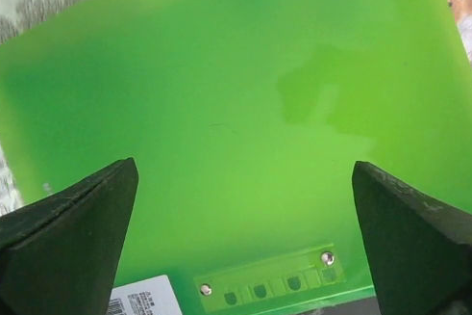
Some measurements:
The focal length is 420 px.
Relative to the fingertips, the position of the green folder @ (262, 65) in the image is higher.
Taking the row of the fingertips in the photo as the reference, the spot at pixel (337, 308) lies below it.
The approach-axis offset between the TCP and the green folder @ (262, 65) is 0.09 m.
